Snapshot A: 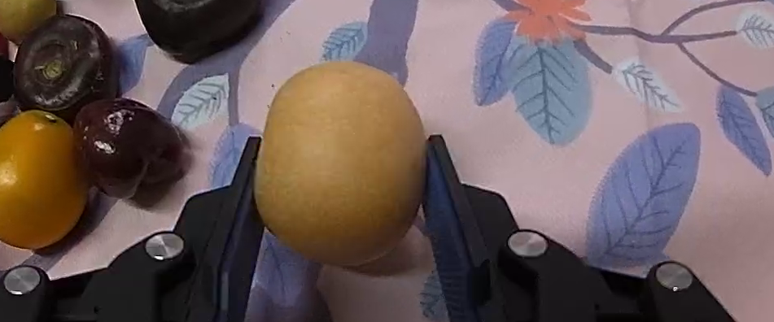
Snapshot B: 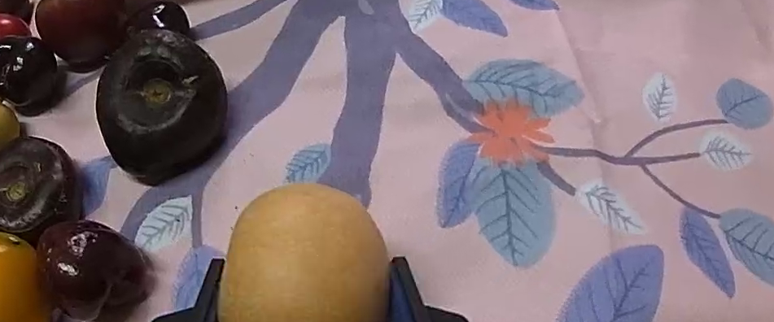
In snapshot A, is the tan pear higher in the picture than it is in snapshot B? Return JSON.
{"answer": "yes"}

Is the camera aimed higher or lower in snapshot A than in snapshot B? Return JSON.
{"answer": "lower"}

